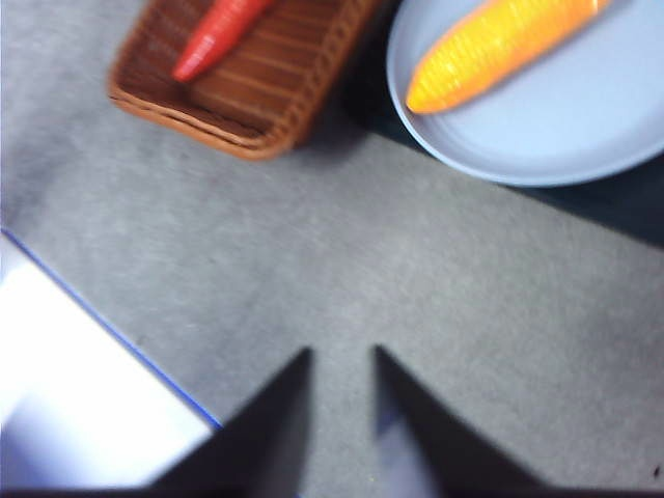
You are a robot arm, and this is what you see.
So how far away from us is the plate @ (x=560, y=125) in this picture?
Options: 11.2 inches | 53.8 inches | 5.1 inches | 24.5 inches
11.2 inches
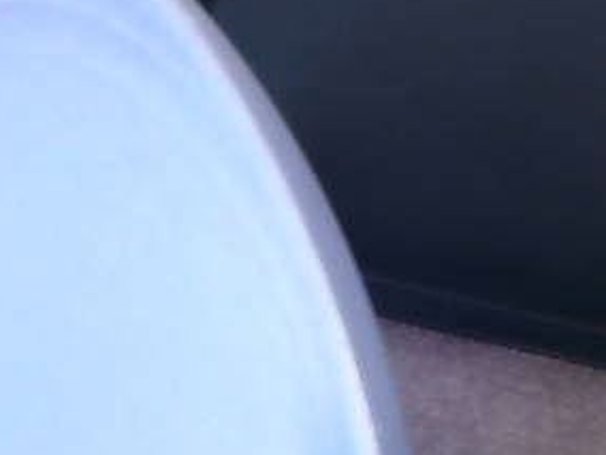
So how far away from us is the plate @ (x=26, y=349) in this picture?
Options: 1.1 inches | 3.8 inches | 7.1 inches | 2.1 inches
7.1 inches
